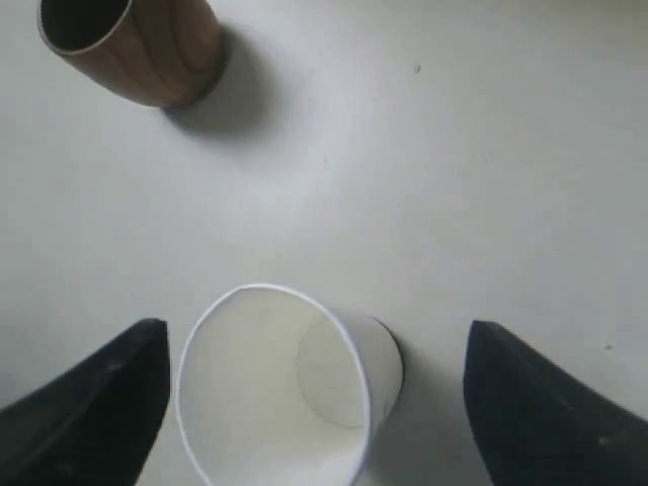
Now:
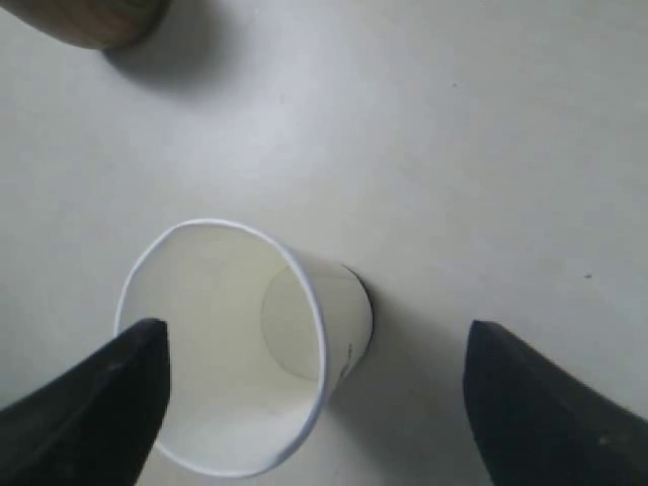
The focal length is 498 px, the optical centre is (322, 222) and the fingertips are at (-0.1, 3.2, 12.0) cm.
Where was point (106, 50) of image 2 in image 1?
[167, 108]
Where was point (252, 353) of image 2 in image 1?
[291, 402]
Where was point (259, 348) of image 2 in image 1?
[297, 397]
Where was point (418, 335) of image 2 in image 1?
[445, 392]
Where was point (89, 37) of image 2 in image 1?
[151, 98]
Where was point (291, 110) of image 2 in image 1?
[332, 170]
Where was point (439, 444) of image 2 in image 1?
out of view
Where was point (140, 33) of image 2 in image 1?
[198, 95]
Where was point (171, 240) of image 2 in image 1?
[230, 303]
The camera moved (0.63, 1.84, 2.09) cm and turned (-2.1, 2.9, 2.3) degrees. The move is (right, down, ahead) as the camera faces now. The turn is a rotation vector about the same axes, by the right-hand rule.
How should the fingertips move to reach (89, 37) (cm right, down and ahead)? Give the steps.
In image 1: (151, 98)
Lens distortion: small
Corrected for the turn = (151, 98) rotated by (2.1, -2.9, -2.3) degrees = (115, 84)
Parallax in y = 84 - 37 = 47 px
Pixels from centre = 84 - 222 = -138 px
Depth = (focal length * move down - pixels from centre * move ahead) / parallax = (498 * 1.84 - (-138) * 2.09) / 47 = (916.32 - (-288.42)) / 47 = 1204.74 / 47 = 25.6 cm
Right of the camera ≈ -11.8 cm
Down from the camera ≈ -9.3 cm
Offset = (right, down, depth) - fingertips = (-11.8, -9.3, 25.6) - (-0.1, 3.2, 12.0) = (-11.7, -12.5, 13.6) cm
Between the fingers? no
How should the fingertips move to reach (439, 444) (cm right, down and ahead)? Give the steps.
In image 1: out of view, so can't triangulate
Estimated depth ≈ 20.1 cm
Right of the camera = (x - centre x) * depth / focal length = (439 - 322) * 20.1 / 498 = 4.7 cm
Down from the camera = (y - centre y) * depth / focal length = (444 - 222) * 20.1 / 498 = 9.0 cm
Offset = (right, down, depth) - fingertips = (4.7, 9.0, 20.1) - (-0.1, 3.2, 12.0) = (4.8, 5.8, 8.1) cm
Between the fingers? no
